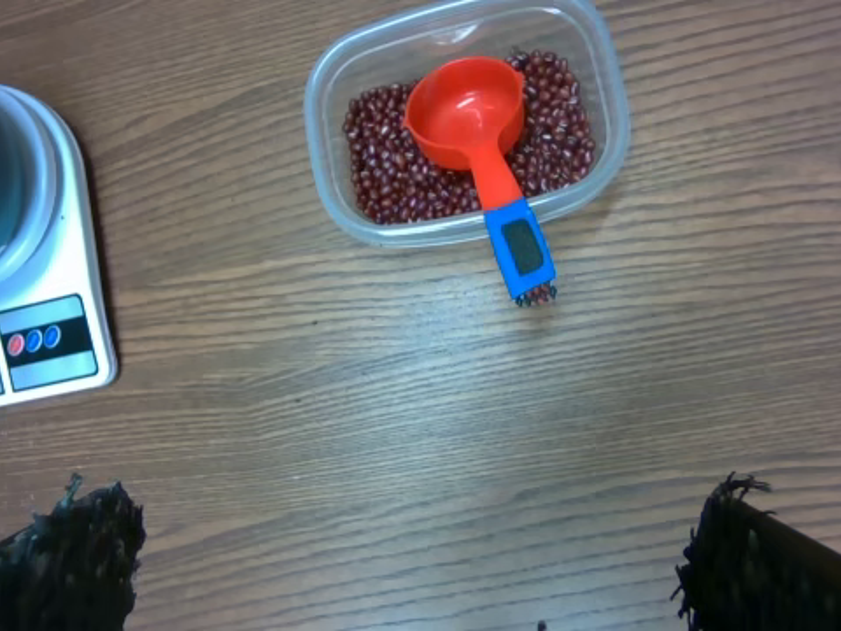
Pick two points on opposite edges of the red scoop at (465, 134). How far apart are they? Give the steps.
Actual size ~ 6.0 cm
Opposite edges: (412, 134), (519, 134)
Size in the image = 519 - 412 = 107 px
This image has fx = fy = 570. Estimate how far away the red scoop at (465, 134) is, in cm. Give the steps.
Depth = focal length * actual size / size in the image = 570 * 6.0 / 107 = 32.0 cm
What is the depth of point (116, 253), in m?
0.39
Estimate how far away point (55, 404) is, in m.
0.40
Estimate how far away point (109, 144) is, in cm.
40.0
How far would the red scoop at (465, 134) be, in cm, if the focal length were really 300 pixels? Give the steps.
Depth = focal length * actual size / size in the image = 300 * 6.0 / 107 = 16.8 cm
